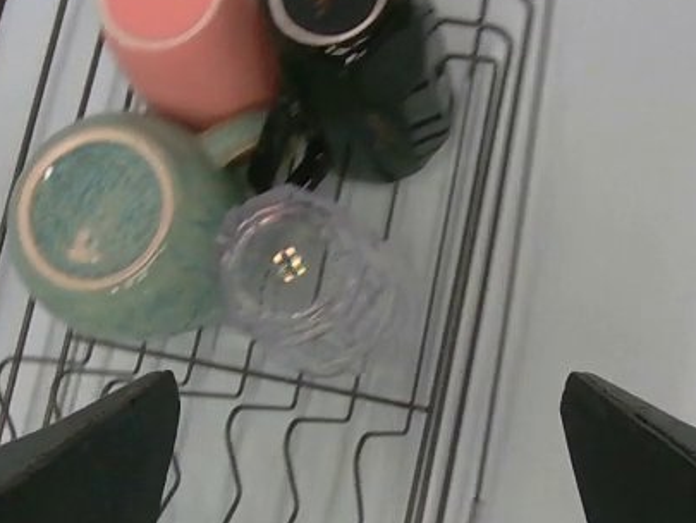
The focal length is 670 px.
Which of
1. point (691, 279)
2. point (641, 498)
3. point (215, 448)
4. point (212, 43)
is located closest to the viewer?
point (641, 498)

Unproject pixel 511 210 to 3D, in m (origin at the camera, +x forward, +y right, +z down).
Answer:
(0.366, 0.089, -0.027)

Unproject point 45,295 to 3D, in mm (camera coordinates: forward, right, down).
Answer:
(292, -130, 15)

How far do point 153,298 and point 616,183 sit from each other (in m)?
0.245

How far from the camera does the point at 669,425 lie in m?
0.104

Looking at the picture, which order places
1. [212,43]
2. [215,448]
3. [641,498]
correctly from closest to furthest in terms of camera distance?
[641,498] < [212,43] < [215,448]

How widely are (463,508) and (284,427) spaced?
10.5 cm

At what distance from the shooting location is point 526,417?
343 millimetres

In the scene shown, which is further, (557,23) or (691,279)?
(557,23)

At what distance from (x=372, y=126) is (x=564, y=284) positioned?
0.138m

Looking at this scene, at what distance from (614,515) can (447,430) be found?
0.783ft

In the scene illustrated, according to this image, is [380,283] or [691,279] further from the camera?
[691,279]

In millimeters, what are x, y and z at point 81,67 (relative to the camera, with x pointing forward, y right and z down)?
(432, -165, -120)

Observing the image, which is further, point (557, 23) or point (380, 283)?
point (557, 23)

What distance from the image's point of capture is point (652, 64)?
0.370 metres

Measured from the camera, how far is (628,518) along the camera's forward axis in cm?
10.6

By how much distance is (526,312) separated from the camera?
35.4cm

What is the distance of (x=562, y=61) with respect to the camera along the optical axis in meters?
0.379

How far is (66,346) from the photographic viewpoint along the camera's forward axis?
0.395 metres

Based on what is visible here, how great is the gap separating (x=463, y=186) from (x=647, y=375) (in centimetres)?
13.9

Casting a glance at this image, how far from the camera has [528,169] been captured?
1.213ft

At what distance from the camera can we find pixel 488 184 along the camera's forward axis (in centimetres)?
37.1

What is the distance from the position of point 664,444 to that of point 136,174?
0.249m
